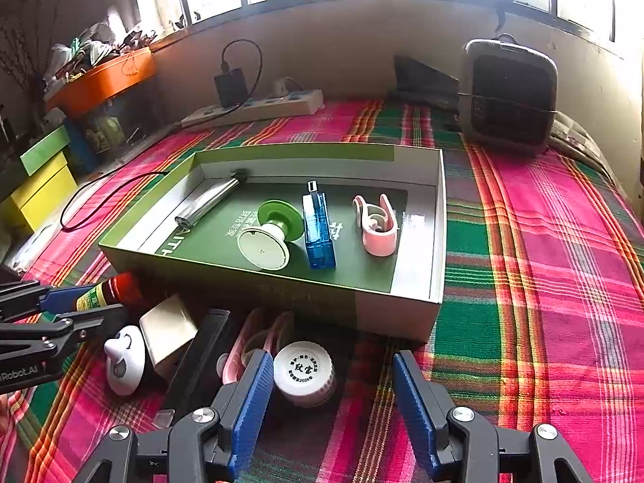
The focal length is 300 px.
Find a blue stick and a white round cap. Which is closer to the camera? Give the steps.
Blue stick: at (318, 229), depth ≈ 17.2 cm
White round cap: at (304, 372), depth ≈ 12.2 cm
Comparison: 12.2 < 17.2
Closer: white round cap
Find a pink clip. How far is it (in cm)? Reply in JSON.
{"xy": [378, 225], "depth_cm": 18.5}
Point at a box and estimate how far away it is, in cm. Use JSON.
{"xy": [393, 305], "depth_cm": 12.6}
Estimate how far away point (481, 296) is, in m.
0.157
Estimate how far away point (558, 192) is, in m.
0.223
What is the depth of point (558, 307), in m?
0.142
